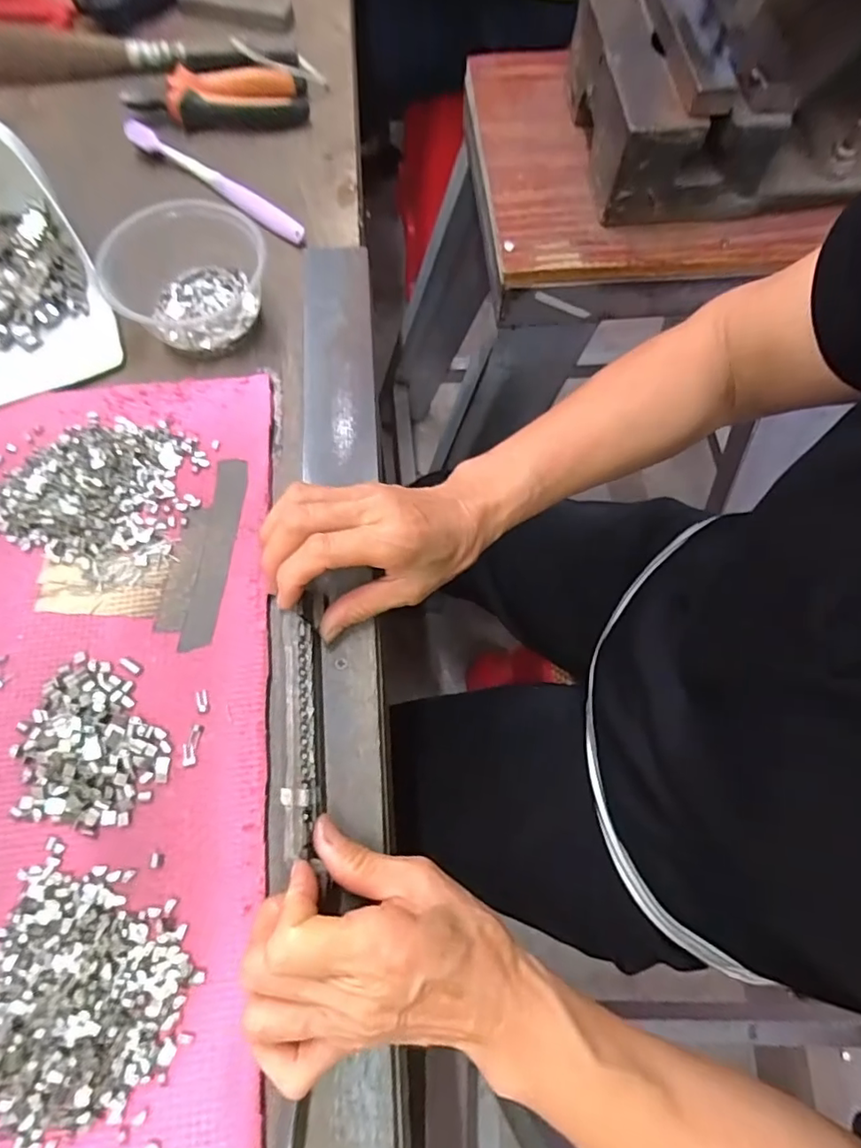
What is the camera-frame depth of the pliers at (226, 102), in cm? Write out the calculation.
Edge pixels: (122, 98), (308, 101)
Actual size across the view ≈ 15.8 cm
Size in the image = √((308 - 122)² + (101 - 98)²) = 186 px
Focal length ≈ 560 px
Distance from the camera = focal length · actual size / size in the image = 560 · 15.8 / 186 = 47.6 cm
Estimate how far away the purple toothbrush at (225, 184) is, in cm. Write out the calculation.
Edge pixels: (124, 125), (305, 240)
Actual size across the view ≈ 17.3 cm
Size in the image = √((305 - 124)² + (240 - 125)²) = 214 px
Distance from the camera = focal length · actual size / size in the image = 560 · 17.3 / 214 = 45.3 cm
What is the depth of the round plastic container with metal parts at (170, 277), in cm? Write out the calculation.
Edge pixels: (95, 272), (264, 272)
Actual size across the view ≈ 11.8 cm
Size in the image = 264 - 95 = 169 px
Distance from the camera = focal length · actual size / size in the image = 560 · 11.8 / 169 = 39.1 cm
